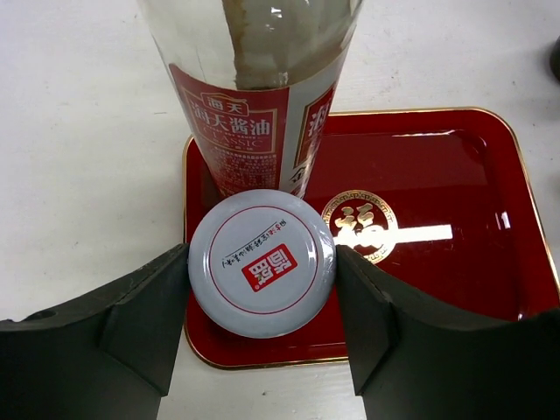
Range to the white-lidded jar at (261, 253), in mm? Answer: 137
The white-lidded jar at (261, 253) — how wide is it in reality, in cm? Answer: 5.9
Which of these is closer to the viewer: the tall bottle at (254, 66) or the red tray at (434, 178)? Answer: tall bottle
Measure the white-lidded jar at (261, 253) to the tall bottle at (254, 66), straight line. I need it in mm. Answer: 72
